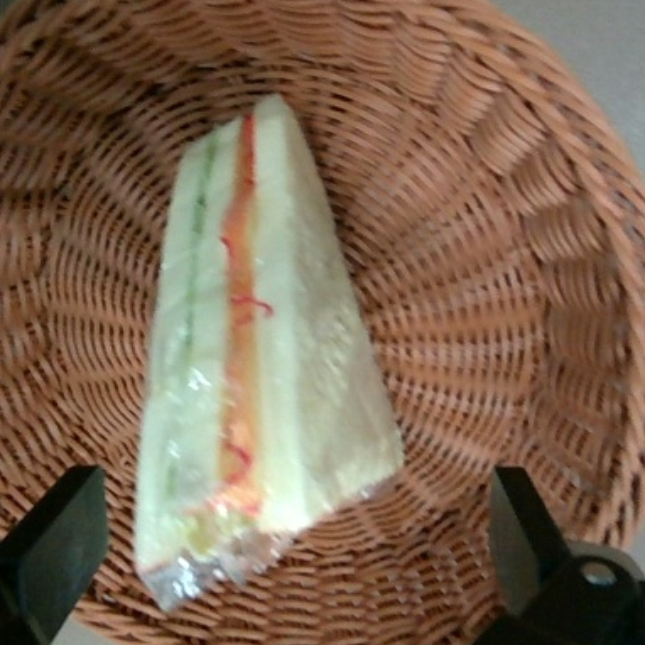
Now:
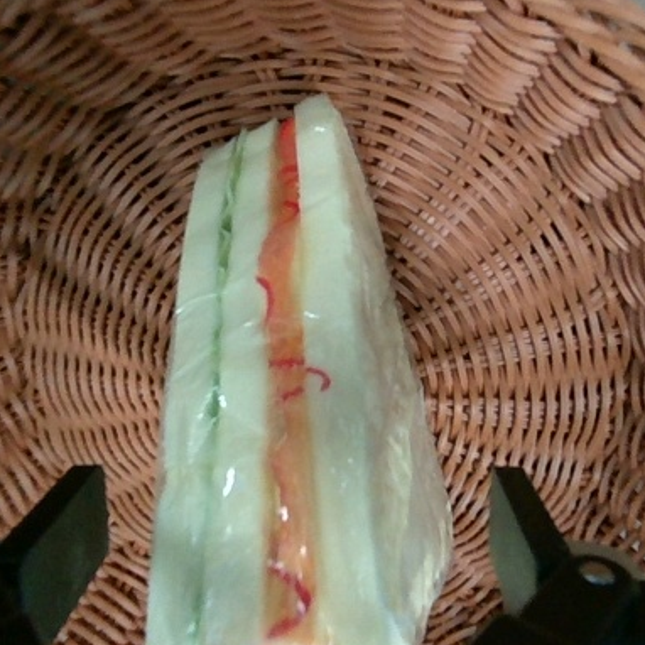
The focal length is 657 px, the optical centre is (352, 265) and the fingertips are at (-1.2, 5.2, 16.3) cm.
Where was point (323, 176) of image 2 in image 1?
[273, 158]
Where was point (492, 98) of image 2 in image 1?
[418, 93]
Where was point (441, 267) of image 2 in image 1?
[382, 232]
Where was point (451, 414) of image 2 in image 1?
[397, 356]
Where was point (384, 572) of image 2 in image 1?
[307, 445]
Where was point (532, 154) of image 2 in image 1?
[454, 137]
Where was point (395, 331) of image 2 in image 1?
[342, 284]
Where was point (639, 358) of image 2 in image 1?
[552, 306]
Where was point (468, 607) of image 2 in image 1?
[426, 527]
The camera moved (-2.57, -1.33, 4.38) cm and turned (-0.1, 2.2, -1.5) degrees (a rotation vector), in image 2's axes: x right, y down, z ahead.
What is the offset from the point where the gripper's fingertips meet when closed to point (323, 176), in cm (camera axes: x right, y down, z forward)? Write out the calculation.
Match in image 1: (273, 158)
Lens distortion: small
Without the rotation = (273, 158) rotated by (0.1, -2.2, 1.5) degrees = (250, 154)
Shift in x = 250 - 323 = -73 px
Pixels from centre = 250 - 352 = -102 px
Depth = (focal length * move right - pixels from centre * move ahead) / shift = (657 * (-2.57) - (-102) * 4.38) / (-73) = (-1688.49 - (-446.76)) / (-73) = -1241.73 / (-73) = 17.0 cm
Right of the camera = (x - centre x) * depth / focal length = (323 - 352) * 17.0 / 657 = -0.8 cm
Down from the camera = (y - centre y) * depth / focal length = (176 - 265) * 17.0 / 657 = -2.3 cm
Offset = (right, down, depth) - fingertips = (-0.8, -2.3, 17.0) - (-1.2, 5.2, 16.3) = (0.4, -7.5, 0.7) cm
Would closing now pinch that exact spot? no
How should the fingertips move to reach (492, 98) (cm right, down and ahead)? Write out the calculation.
Match in image 1: (418, 93)
Lens distortion: small
Without the rotation = (418, 93) rotated by (0.1, -2.2, 1.5) degrees = (397, 94)
Shift in x = 397 - 492 = -95 px
Pixels from centre = 397 - 352 = 45 px
Depth = (focal length * move right - pixels from centre * move ahead) / shift = (657 * (-2.57) - 45 * 4.38) / (-95) = (-1688.49 - 197.1) / (-95) = -1885.59 / (-95) = 19.8 cm
Right of the camera = (x - centre x) * depth / focal length = (492 - 352) * 19.8 / 657 = 4.2 cm
Down from the camera = (y - centre y) * depth / focal length = (98 - 265) * 19.8 / 657 = -5.0 cm
Offset = (right, down, depth) - fingertips = (4.2, -5.0, 19.8) - (-1.2, 5.2, 16.3) = (5.4, -10.2, 3.5) cm
Would closing now pinch that exact spot? no
